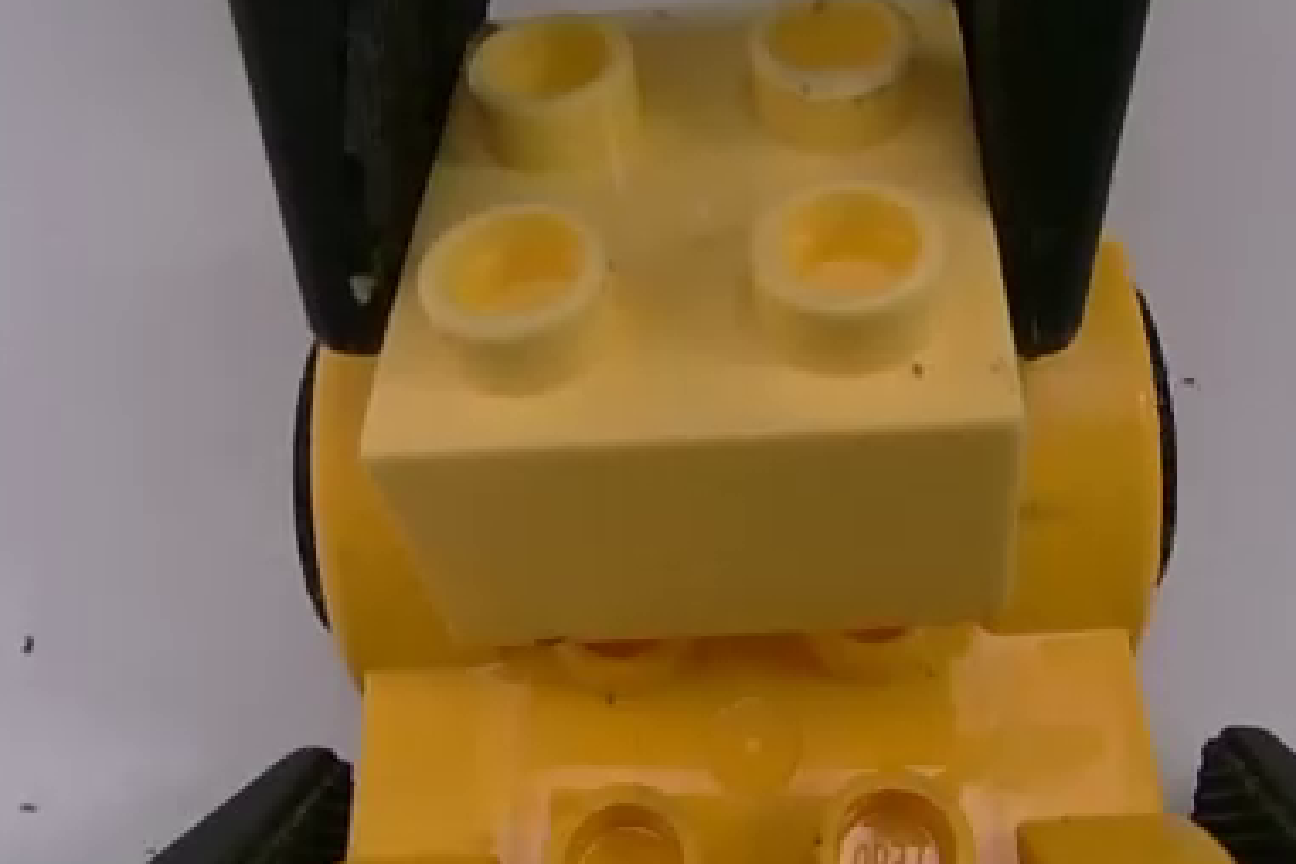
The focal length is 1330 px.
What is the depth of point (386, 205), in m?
0.07
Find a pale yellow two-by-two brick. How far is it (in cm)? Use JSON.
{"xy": [699, 522], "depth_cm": 6.9}
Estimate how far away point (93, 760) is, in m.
0.10
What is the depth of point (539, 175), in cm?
7.6
